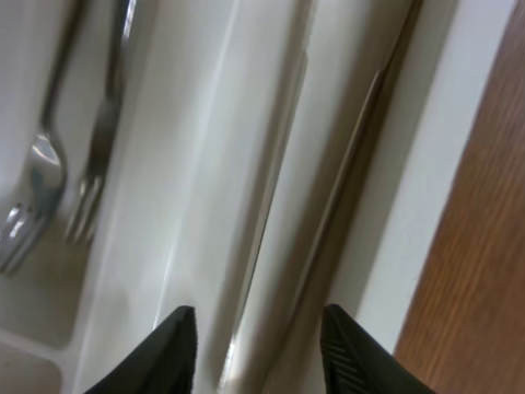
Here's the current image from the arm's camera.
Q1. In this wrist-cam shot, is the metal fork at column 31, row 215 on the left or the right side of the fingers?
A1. left

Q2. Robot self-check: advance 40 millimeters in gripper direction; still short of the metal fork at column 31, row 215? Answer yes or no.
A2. yes

